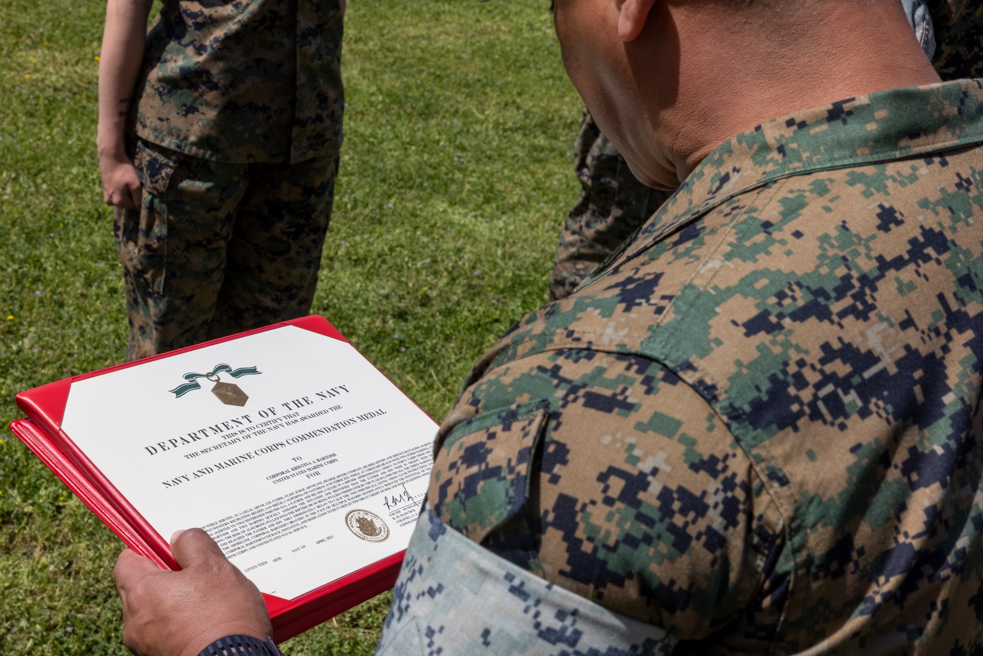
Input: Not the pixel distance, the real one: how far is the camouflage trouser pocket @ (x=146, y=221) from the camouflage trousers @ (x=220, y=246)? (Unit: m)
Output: about 0.13 m
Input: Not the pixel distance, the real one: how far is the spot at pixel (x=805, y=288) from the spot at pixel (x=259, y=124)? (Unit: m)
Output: about 1.31 m
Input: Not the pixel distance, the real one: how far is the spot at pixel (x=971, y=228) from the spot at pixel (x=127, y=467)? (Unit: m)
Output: about 0.91 m
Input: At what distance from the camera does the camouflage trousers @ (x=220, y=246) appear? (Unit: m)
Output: about 2.28 m
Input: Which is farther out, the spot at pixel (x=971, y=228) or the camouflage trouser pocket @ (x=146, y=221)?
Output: the camouflage trouser pocket @ (x=146, y=221)
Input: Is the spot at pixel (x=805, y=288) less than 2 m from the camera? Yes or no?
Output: yes
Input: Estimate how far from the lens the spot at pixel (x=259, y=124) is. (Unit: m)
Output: about 2.21 m
